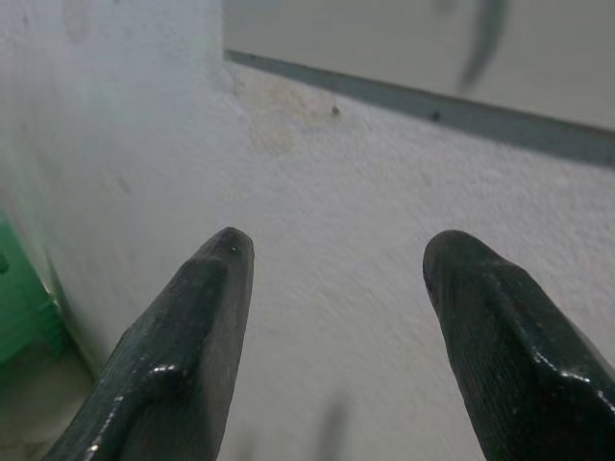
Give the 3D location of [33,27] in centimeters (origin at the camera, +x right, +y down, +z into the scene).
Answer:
(-34.4, -25.1, 48.9)

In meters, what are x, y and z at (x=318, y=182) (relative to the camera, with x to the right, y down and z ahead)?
(0.007, -0.025, 0.225)

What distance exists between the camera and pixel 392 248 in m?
0.202

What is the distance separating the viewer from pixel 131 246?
49.2 cm

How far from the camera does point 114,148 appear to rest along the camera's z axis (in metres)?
0.428

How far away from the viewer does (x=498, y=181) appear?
15.6 cm

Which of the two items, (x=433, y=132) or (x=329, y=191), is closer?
(x=433, y=132)

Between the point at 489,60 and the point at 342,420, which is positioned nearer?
the point at 489,60

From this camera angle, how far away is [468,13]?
14.1 cm

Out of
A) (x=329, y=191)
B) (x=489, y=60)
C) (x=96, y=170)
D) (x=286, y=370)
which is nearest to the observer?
(x=489, y=60)

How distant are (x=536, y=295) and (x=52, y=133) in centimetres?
67.1

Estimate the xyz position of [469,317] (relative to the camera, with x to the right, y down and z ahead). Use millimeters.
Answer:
(32, 18, 77)

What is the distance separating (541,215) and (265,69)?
0.163 metres

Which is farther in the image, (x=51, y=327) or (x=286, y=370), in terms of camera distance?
(x=51, y=327)

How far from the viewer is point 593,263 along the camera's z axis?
144 millimetres

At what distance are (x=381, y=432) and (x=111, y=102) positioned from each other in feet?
1.275

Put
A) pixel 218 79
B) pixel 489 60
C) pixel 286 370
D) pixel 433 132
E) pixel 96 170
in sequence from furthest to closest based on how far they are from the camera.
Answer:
pixel 96 170
pixel 286 370
pixel 218 79
pixel 433 132
pixel 489 60

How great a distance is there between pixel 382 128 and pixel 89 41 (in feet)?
1.163

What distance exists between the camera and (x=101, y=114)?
0.426 m

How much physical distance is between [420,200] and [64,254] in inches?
31.03

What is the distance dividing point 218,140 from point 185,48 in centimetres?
6.8

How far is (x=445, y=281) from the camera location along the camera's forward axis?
90 millimetres

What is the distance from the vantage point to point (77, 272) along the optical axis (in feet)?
2.425
